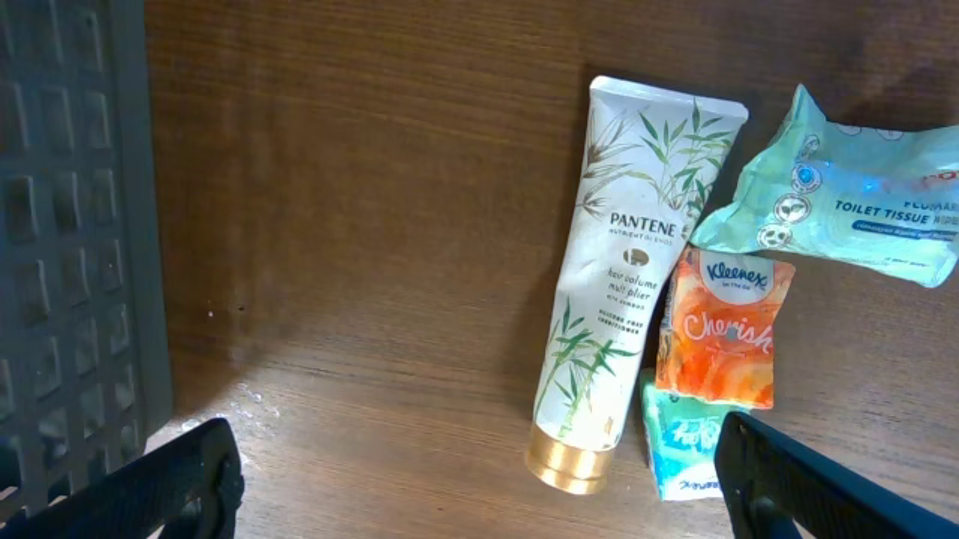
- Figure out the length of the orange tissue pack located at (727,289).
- About 0.074 m.
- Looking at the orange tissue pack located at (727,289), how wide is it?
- Around 0.050 m across.
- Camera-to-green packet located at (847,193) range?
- I'd say 0.209 m.
